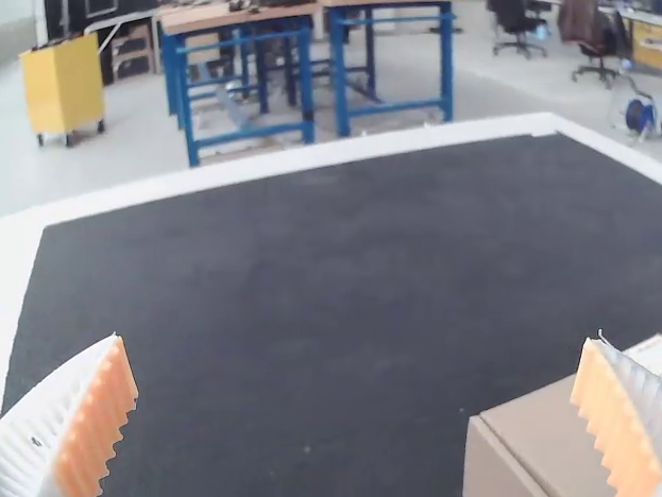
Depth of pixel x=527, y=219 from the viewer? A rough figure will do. roughly 0.76m
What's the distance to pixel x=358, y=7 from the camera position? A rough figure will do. roughly 3.15m
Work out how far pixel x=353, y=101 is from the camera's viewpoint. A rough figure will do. roughly 4.22m
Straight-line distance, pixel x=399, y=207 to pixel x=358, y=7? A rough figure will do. roughly 2.70m
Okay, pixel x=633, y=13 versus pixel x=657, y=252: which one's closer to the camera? pixel x=657, y=252
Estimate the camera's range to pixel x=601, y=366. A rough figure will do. roughly 0.11m
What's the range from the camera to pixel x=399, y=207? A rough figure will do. roughly 0.81m
